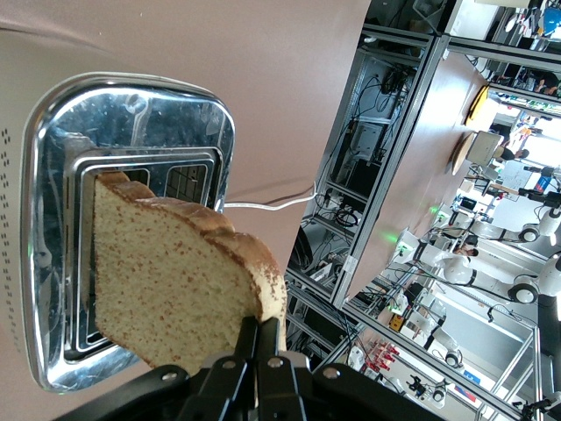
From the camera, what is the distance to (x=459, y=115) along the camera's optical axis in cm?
177.1

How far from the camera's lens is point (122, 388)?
10.3cm

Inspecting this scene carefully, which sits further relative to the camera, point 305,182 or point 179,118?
point 305,182

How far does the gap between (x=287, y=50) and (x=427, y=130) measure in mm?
1030

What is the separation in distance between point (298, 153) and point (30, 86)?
55.9cm

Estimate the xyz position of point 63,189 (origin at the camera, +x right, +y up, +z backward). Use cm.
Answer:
(-12.2, 1.3, -18.7)

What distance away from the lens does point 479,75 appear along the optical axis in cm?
173.5

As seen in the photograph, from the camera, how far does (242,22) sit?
0.457 meters

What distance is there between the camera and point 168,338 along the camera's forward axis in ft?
0.631

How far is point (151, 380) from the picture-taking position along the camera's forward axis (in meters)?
0.106

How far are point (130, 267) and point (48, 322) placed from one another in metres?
0.073

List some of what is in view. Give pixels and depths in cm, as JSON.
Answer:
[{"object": "toaster", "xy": [53, 264], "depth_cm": 20.2}]

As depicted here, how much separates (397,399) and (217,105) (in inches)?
8.65

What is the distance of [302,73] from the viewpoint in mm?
606

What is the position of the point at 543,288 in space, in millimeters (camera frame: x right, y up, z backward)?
(1214, -355, -1565)

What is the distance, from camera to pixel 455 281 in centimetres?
179.9

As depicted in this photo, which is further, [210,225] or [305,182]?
[305,182]

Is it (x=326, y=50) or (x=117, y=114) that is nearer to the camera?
(x=117, y=114)
